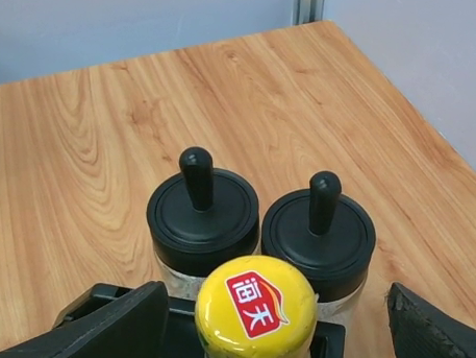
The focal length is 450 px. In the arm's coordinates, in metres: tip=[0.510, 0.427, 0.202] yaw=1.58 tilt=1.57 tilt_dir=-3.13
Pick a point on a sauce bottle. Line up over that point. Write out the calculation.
Sauce bottle: at (256, 300)
Where the gripper would land: (272, 292)
Gap right in the picture ≈ -0.005 m
Gap up in the picture ≈ -0.018 m
Picture right, in the arm's axes = (cos(yaw), sin(yaw)) = (cos(1.58), sin(1.58)) = (-0.009, 1.000)
Picture up, in the arm's axes = (-sin(yaw), cos(yaw)) = (-1.000, -0.009)
Move = gap right * picture right + gap up * picture up = -0.005 * (-0.009, 1.000) + (-0.018) * (-1.000, -0.009) = (0.018, -0.005) m
Target = tip + move = (0.510, 0.427) + (0.018, -0.005) = (0.528, 0.422) m
Length of the move = sqrt(0.018^2 + (-0.005)^2) = 0.019 m
Lined up before moving (within 0.02 m)? 0.019 < 0.02, so yes
